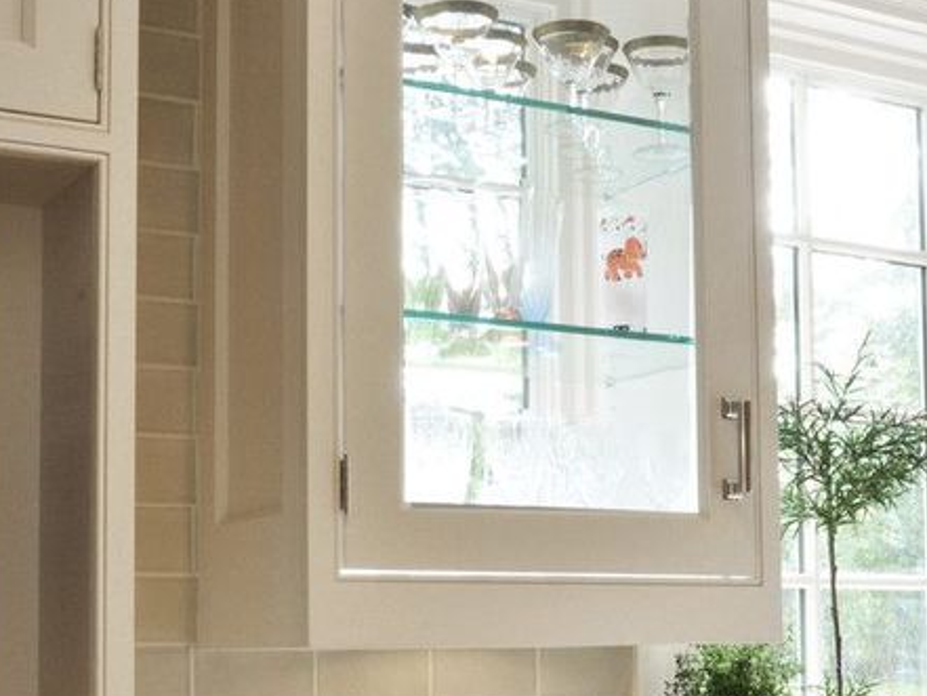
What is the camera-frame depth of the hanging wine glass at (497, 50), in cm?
215.6
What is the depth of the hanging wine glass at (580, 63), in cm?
222.3
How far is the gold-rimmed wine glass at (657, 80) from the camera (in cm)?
227.1
